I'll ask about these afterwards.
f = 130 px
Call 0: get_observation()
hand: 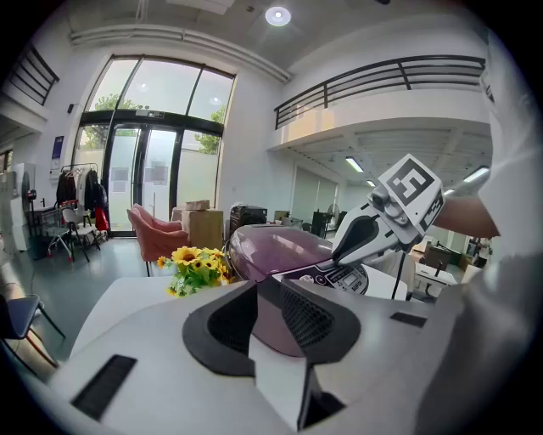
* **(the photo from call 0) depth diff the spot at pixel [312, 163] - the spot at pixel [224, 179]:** 1.65m
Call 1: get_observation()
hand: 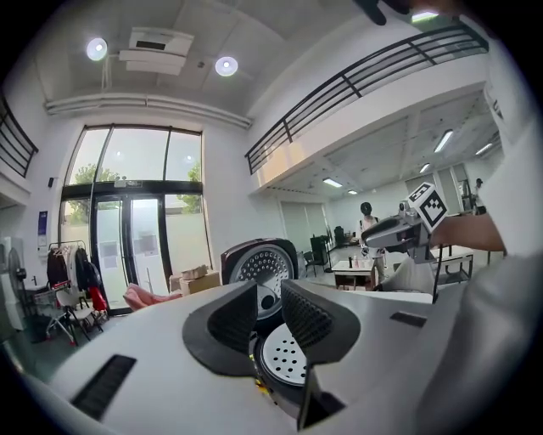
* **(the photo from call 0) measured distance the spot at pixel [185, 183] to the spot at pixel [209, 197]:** 0.66m
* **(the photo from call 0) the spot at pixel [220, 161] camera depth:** 2.75m
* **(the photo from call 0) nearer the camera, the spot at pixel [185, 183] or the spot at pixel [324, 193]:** the spot at pixel [185, 183]
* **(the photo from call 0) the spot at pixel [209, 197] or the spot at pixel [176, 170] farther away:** the spot at pixel [209, 197]
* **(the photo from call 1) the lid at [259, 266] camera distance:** 0.36m
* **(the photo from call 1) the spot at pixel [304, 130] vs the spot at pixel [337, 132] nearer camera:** the spot at pixel [337, 132]
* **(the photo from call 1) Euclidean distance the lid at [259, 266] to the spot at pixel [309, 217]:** 5.45m
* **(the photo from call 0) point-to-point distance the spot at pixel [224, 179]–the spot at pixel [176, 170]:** 1.11m
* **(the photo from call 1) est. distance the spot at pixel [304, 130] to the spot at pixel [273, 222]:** 2.64m
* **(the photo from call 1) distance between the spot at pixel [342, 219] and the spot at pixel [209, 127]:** 6.93m
